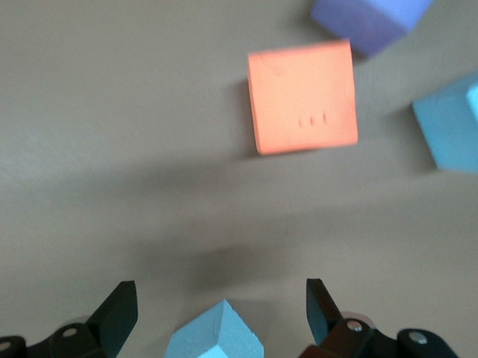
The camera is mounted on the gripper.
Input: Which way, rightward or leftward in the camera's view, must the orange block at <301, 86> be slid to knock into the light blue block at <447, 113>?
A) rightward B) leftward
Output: A)
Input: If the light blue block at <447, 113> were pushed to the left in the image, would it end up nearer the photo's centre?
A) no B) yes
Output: B)
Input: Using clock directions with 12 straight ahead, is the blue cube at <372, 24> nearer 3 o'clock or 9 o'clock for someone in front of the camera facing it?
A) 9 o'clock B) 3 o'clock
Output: A)
